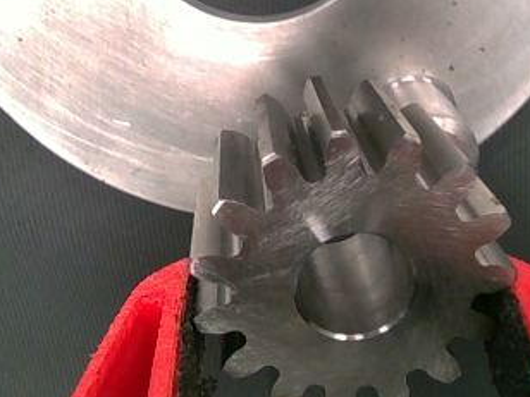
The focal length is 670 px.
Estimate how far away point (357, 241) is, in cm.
8.8
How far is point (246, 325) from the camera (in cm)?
8.2
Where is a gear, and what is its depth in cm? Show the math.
Position in the image: (319, 306)
Opposite edges: (191, 246), (498, 246)
Size in pixels = 498 − 191 = 307 px
Actual size ≈ 3.8 cm
Distance from the camera = focal length × actual size / size in pixels = 670 × 3.8 / 307 = 8.3 cm
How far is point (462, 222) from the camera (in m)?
0.08
